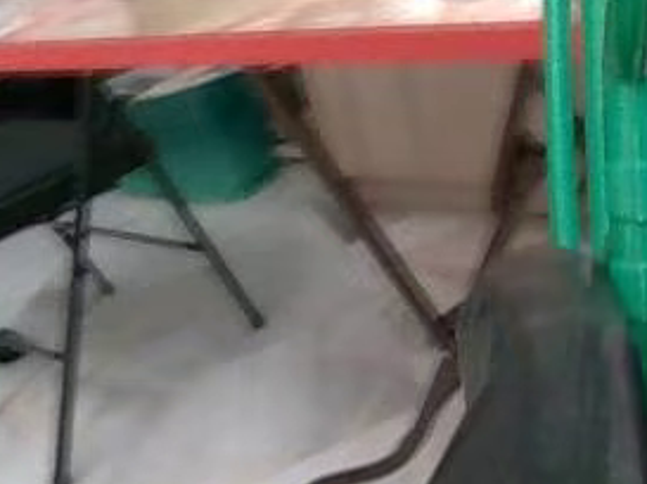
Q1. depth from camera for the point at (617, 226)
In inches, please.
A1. 3.4

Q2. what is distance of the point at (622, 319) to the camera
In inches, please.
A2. 3.0

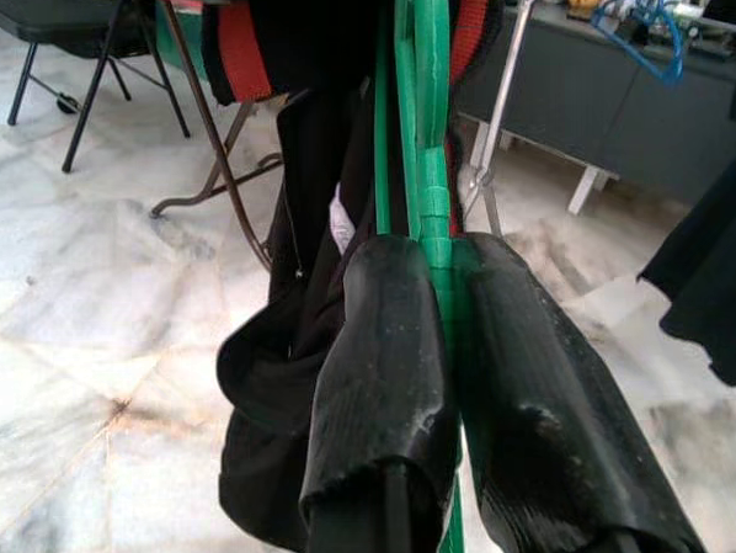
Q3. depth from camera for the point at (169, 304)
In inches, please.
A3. 46.0

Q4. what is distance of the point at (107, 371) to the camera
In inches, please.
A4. 39.9

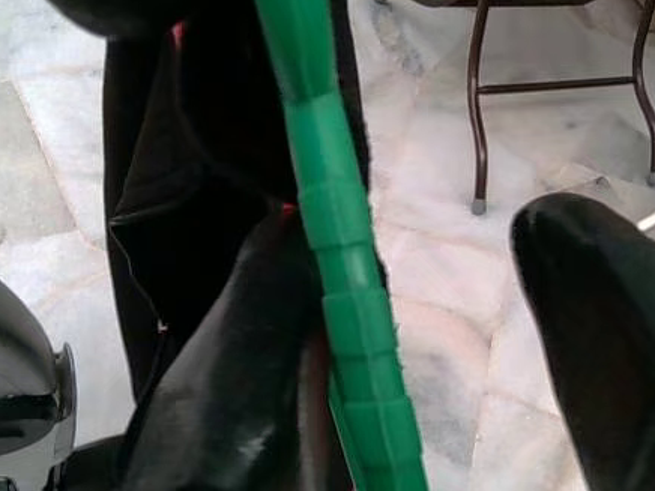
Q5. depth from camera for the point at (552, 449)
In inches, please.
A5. 35.7

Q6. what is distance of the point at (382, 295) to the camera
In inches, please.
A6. 2.6

